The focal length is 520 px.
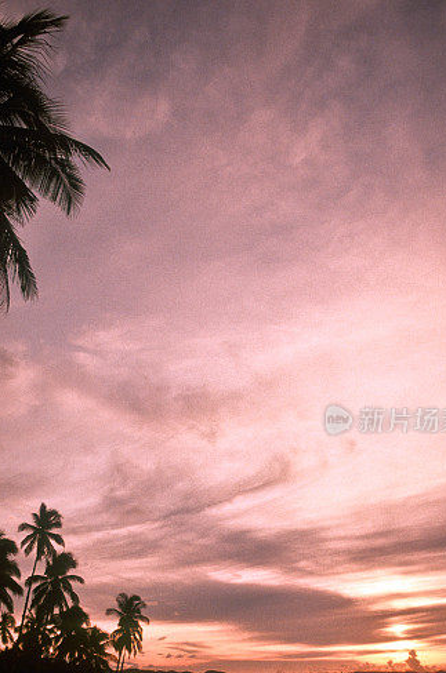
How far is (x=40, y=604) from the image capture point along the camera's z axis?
38155 millimetres

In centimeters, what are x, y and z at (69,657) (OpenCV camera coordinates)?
(-1324, 2779, 4011)

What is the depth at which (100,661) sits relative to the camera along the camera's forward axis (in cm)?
4199

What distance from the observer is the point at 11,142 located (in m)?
11.3

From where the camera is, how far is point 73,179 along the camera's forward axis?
11.8 meters

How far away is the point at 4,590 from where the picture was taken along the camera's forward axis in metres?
33.4

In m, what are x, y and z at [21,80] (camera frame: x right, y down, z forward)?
(-4.15, -5.09, 11.18)

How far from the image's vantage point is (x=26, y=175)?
11.6 m

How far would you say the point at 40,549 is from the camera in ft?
124

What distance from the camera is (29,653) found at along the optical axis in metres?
35.6

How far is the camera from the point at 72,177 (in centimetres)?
1178
